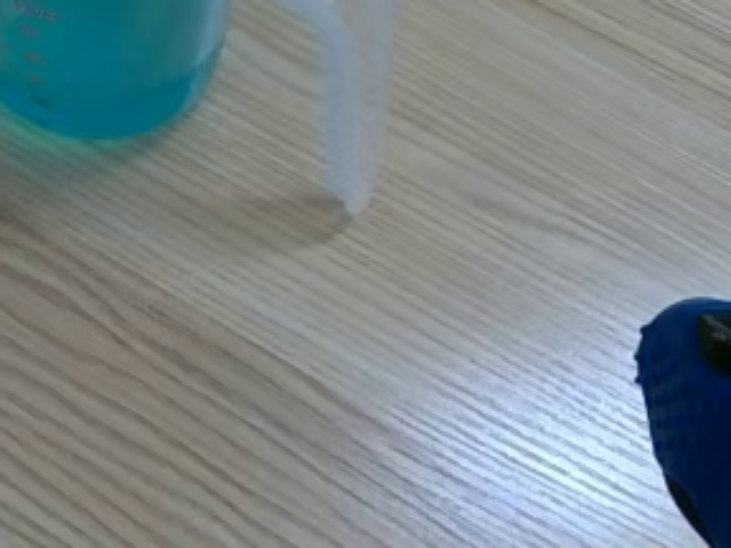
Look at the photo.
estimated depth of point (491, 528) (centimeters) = 28.0
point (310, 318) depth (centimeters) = 29.8
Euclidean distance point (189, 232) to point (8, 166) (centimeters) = 5.9
